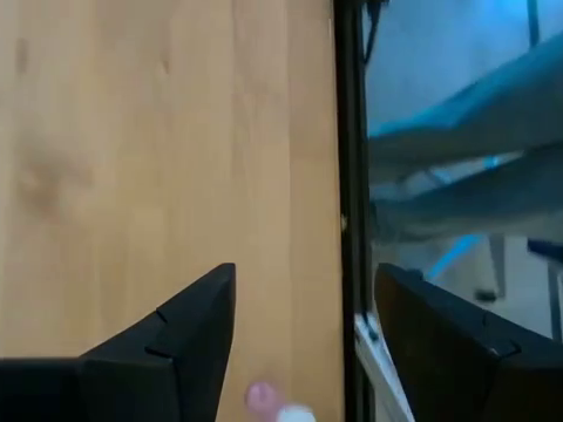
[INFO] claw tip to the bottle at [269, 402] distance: 213 millimetres
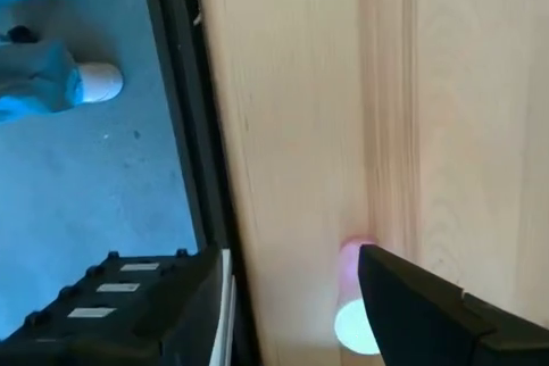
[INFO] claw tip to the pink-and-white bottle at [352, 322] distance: 57 millimetres
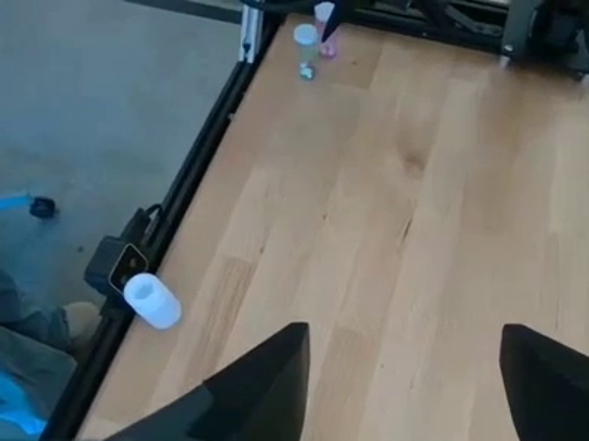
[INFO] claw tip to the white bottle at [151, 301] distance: 364 millimetres
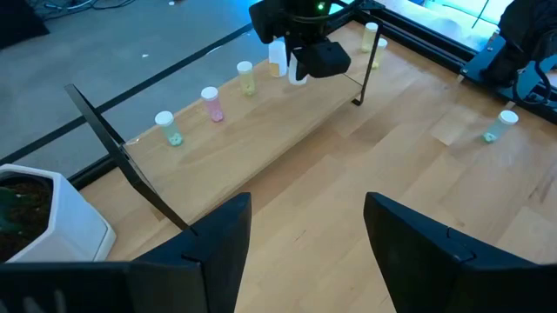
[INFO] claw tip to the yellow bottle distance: 431 millimetres
